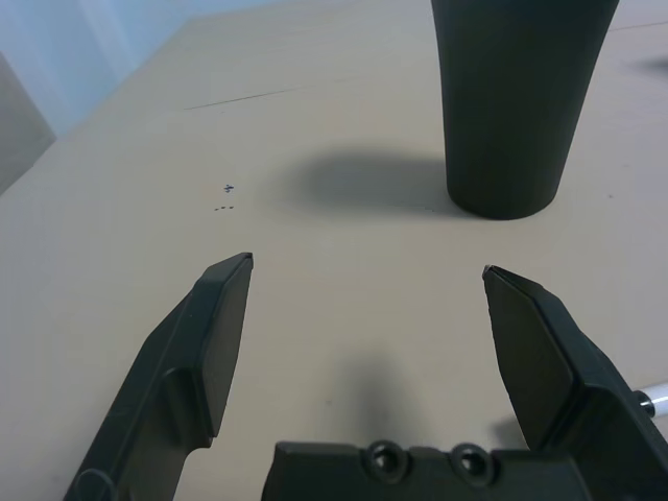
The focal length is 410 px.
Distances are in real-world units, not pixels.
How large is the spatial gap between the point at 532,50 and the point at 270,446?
190 millimetres

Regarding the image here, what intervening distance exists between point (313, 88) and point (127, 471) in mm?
462

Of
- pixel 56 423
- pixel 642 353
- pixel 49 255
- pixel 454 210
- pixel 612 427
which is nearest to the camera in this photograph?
pixel 612 427

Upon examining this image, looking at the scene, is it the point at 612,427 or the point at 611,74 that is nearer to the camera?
the point at 612,427

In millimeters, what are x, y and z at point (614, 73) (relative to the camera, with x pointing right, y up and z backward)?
(231, 147, -334)

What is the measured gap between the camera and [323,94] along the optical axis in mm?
448

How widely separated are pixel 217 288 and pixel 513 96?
0.153 meters

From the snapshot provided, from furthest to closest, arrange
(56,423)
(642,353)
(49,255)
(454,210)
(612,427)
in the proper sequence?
(49,255) > (454,210) > (56,423) > (642,353) > (612,427)

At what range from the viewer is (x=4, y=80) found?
1.964 feet

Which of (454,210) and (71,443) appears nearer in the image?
(71,443)

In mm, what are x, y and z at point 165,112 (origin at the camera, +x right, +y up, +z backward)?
(-212, 177, -516)

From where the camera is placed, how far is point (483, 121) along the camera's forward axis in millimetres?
191

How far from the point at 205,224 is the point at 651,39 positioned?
41.8cm

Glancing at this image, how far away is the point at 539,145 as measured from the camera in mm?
197

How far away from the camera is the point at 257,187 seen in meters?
0.325

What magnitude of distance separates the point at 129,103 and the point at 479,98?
548mm

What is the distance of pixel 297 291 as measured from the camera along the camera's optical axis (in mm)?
227

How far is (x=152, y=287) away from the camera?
10.16 inches

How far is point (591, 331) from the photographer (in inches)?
6.70

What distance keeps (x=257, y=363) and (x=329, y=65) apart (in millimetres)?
438

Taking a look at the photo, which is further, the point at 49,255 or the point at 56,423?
the point at 49,255

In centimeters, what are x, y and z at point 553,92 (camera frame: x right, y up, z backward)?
(9.6, 7.0, -17.7)

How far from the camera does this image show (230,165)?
1.195ft
